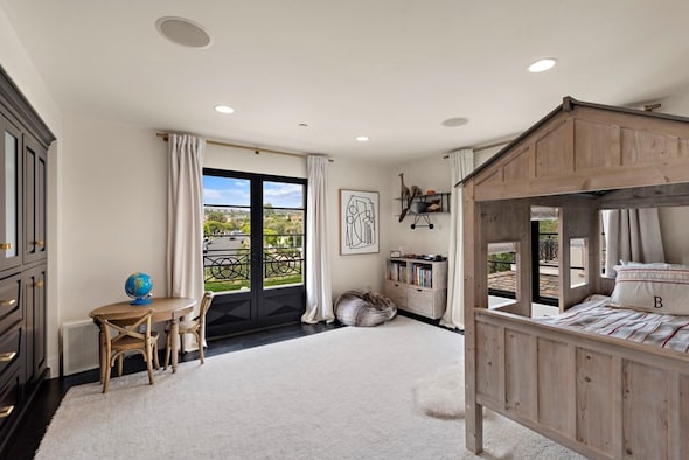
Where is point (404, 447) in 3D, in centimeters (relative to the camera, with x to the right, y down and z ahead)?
(39, 139, 200)

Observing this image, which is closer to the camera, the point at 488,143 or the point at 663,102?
the point at 663,102

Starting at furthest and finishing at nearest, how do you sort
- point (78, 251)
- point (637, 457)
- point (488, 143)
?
point (488, 143), point (78, 251), point (637, 457)

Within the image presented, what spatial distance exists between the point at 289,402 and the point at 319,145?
3136mm

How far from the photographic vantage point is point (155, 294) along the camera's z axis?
3738mm

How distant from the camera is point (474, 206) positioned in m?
1.99

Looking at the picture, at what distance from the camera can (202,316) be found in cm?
335

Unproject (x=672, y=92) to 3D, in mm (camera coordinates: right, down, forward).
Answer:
(2794, -1169, 2602)

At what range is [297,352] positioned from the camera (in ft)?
11.8

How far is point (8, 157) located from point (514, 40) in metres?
3.30

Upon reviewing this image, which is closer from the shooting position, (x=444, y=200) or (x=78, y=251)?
(x=78, y=251)

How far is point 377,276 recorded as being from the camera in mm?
5585

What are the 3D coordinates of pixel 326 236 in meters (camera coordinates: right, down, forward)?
(-0.27, 0.10, 4.82)

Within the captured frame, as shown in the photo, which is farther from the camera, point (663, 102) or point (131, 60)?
point (663, 102)

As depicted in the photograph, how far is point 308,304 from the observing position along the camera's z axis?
4.78 meters

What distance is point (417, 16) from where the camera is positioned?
66.6 inches

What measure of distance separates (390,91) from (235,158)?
97.9 inches

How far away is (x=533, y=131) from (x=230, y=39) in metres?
1.84

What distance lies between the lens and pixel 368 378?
293 centimetres

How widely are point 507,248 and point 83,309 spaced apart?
4.92 m

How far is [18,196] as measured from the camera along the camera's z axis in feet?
7.54

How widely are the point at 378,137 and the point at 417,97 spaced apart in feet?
4.07

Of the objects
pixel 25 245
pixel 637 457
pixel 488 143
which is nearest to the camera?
pixel 637 457
